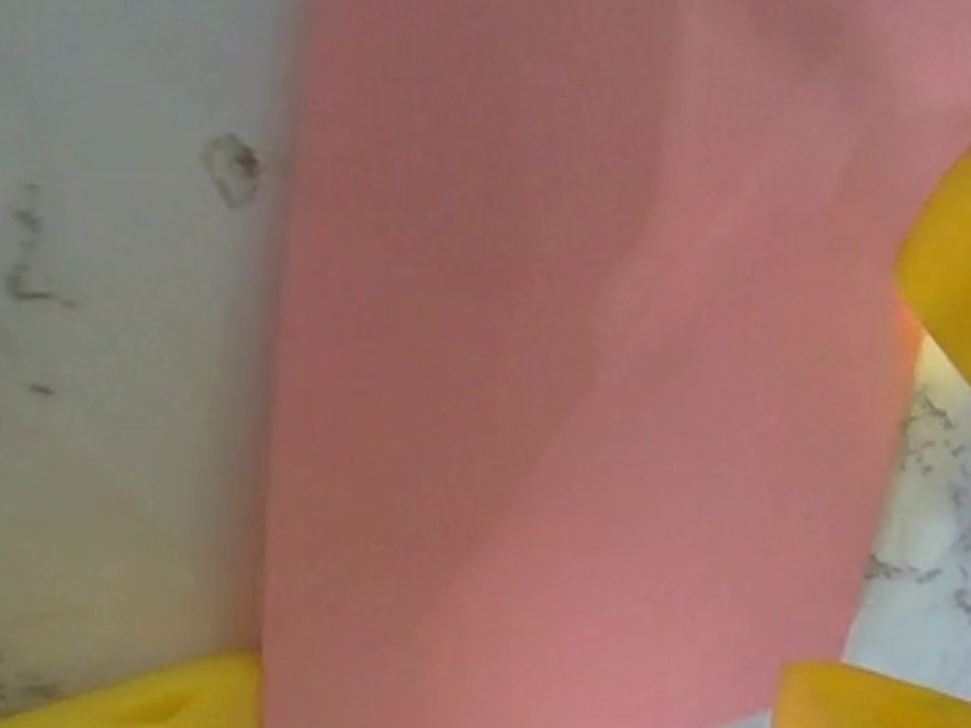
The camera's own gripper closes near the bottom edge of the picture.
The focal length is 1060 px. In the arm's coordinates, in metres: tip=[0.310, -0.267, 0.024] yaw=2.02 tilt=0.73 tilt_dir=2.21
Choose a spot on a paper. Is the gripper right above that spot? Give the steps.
Paper: pixel (607, 280)
Where the gripper would land: (445, 645)
Offset right in the picture ≈ 0.020 m
Offset up in the picture ≈ 0.034 m
Picture right, in the arm's axes = (cos(yaw), sin(yaw)) = (cos(2.02), sin(2.02)) = (-0.434, 0.901)
Picture up, in the arm's axes = (-sin(yaw), cos(yaw)) = (-0.901, -0.434)
Move = offset right * picture right + offset up * picture up = 0.020 * (-0.434, 0.901) + 0.034 * (-0.901, -0.434) = (-0.039, 0.003) m
New position = tip + move = (0.310, -0.267) + (-0.039, 0.003) = (0.271, -0.264) m
Length of the move = sqrt((-0.039)^2 + 0.003^2) = 0.039 m
Lined up (within 0.02 m)? 0.039 >= 0.02, so no
